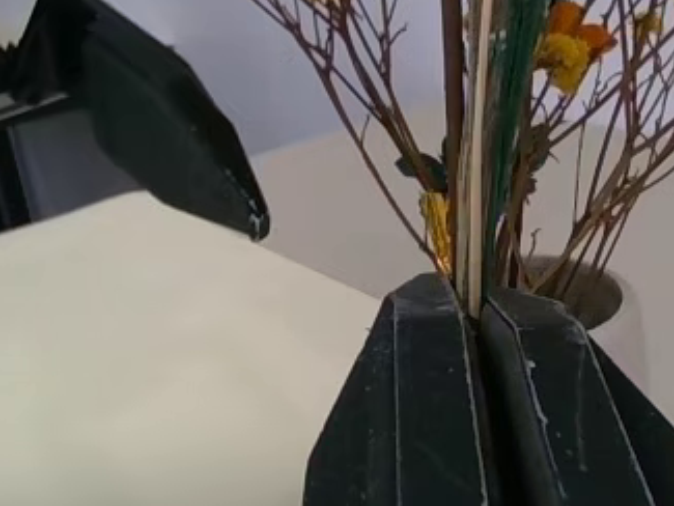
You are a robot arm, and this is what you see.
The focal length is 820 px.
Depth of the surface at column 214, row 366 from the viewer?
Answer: roughly 472 millimetres
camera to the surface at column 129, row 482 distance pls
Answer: roughly 388 millimetres
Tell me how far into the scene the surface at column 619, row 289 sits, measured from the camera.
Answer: roughly 234 millimetres
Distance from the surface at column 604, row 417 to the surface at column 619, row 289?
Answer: roughly 178 millimetres
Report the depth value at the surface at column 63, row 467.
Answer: roughly 405 millimetres
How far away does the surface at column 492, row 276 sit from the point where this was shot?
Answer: roughly 93 millimetres
